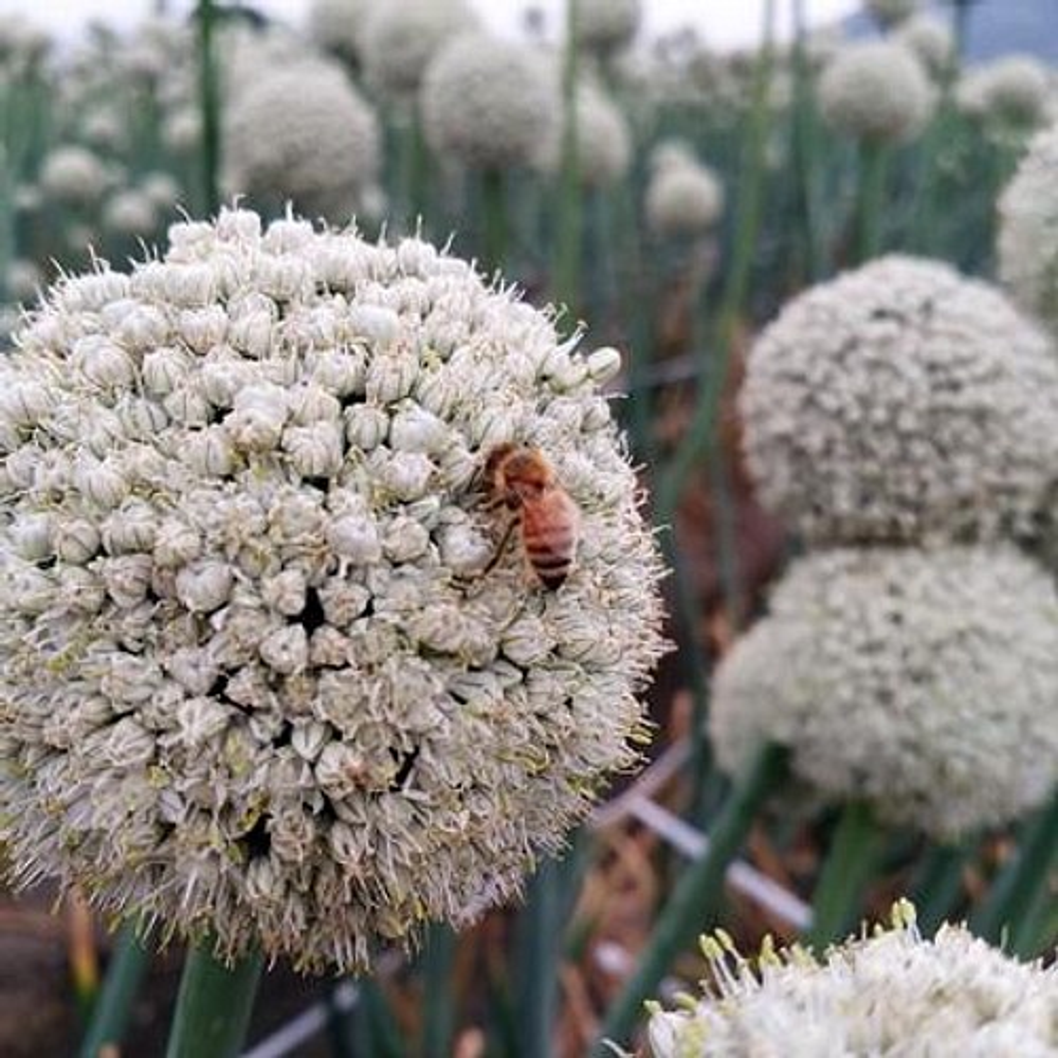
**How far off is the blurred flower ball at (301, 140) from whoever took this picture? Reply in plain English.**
Maybe 1011 millimetres.

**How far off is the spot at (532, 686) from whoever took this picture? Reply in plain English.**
Maybe 485 millimetres.

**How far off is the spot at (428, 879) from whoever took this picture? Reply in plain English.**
Maybe 487 millimetres.

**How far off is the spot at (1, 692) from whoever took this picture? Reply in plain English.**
Maybe 482 millimetres.

